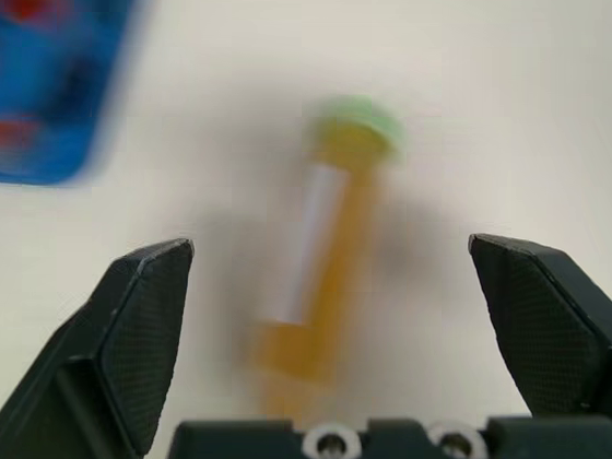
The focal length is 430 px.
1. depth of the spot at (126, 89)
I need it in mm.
About 188 mm from the camera.
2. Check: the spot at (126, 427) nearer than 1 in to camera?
No
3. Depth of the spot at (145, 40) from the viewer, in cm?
19.9 cm, roughly.
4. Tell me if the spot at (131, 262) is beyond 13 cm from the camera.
No
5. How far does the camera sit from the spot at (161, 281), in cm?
Roughly 8.2 cm from the viewpoint.
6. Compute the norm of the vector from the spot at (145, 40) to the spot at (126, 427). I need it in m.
Approximately 0.184 m.
